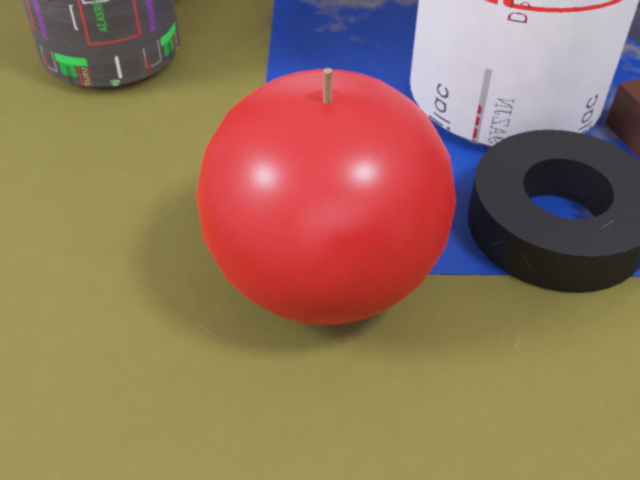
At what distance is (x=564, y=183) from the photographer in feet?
0.972

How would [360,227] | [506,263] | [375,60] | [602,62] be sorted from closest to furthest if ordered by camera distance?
[360,227], [506,263], [602,62], [375,60]

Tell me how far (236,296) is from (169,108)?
0.112m

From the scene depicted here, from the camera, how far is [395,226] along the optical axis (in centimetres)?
21.2

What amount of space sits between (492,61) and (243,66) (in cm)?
12.6

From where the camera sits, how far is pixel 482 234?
10.90 inches

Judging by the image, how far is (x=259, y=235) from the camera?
21.3cm

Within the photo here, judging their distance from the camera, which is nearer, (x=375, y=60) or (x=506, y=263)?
(x=506, y=263)

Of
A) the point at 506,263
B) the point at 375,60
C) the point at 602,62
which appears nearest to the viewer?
the point at 506,263

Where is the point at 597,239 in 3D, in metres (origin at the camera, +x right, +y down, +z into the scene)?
(0.093, 0.000, 0.260)

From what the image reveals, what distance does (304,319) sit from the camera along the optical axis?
23.2 cm

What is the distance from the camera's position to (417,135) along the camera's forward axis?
221 millimetres

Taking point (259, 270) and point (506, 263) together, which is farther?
point (506, 263)

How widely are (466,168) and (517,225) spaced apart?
0.180ft

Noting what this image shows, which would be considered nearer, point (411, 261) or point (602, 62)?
point (411, 261)

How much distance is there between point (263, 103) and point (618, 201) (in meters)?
0.134

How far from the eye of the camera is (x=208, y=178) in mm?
226

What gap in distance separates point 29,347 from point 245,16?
212 millimetres

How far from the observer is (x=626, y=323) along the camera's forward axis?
260 mm

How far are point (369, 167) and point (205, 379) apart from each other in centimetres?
8.8

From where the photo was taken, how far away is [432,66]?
1.017 feet

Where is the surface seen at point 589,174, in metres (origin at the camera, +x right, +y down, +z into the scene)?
(0.100, -0.024, 0.288)

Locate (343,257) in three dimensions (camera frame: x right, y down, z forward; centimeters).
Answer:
(0.6, 0.5, 21.0)
